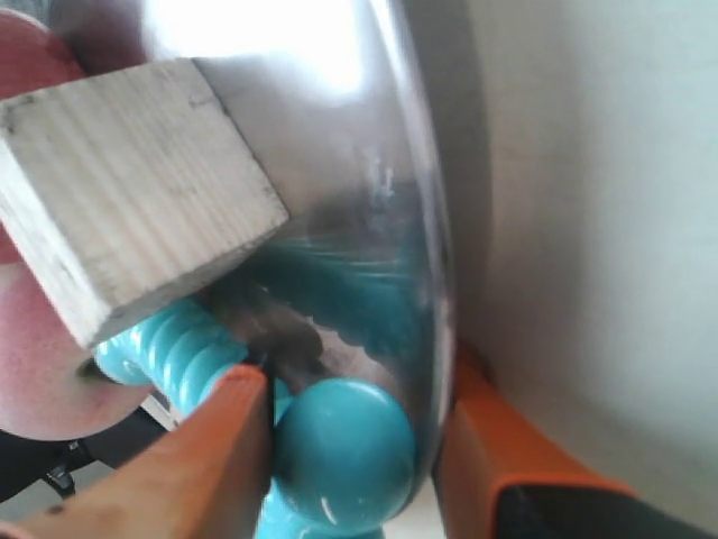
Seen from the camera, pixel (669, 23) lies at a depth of 7 cm.
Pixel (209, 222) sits 11 cm from the camera.
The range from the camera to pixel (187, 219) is 10 cm.
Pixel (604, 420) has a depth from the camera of 10 cm.
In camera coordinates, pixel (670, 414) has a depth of 9 cm.
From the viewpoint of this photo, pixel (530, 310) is 10 cm away.
